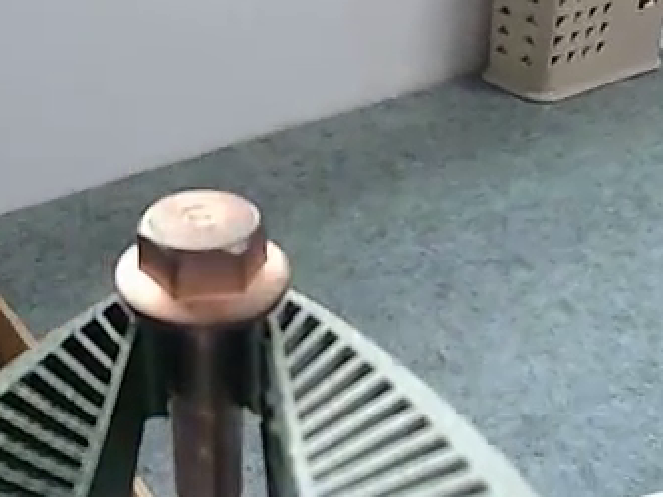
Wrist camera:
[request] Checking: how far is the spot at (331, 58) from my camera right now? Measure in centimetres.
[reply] 63.6 centimeters.
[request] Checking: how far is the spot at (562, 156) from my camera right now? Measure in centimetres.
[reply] 62.3 centimeters.
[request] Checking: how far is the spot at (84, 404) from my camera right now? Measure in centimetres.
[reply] 10.1 centimeters.
